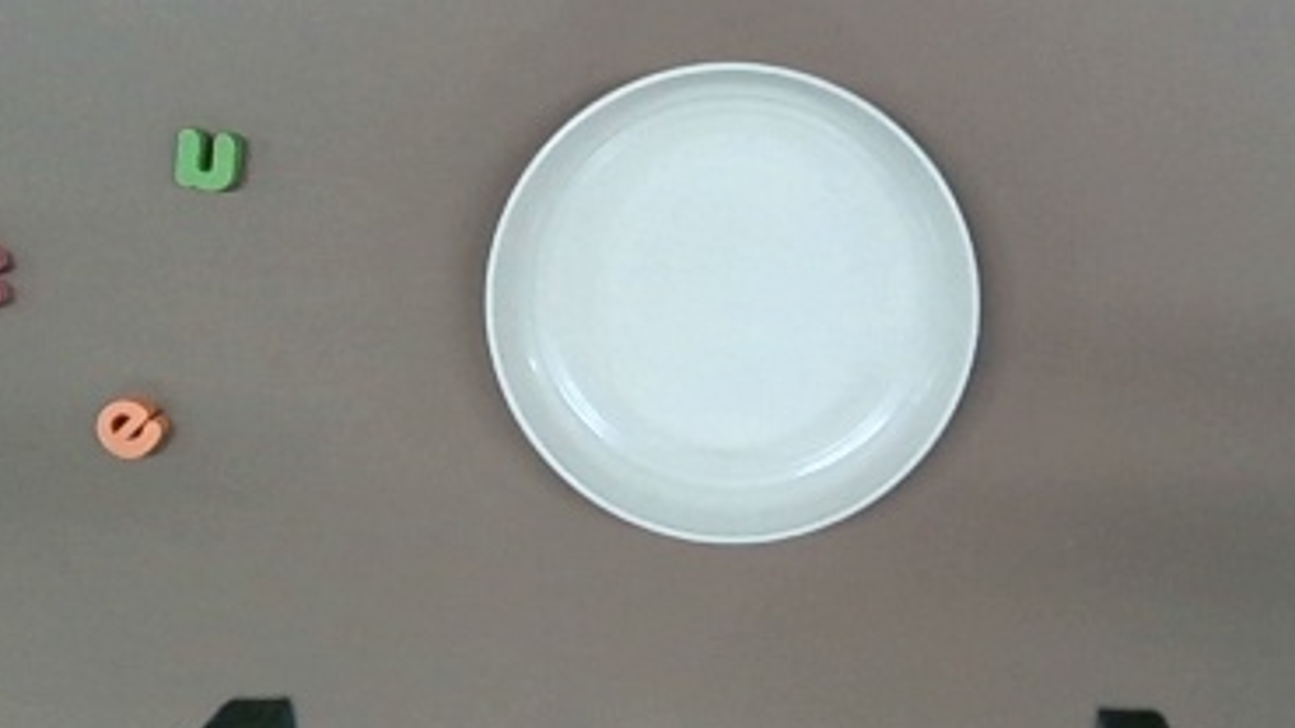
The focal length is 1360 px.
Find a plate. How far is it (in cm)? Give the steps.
Location: (729, 285)
Edges: (488, 302), (978, 302)
Apparent span = 978 - 488 = 490 px
Physical span ≈ 19.8 cm
Distance from the camera = focal length · physical span / apparent span = 1360 · 19.8 / 490 = 55.0 cm
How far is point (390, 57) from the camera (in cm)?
55.1
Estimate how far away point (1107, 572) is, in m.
0.592
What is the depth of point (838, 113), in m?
0.543
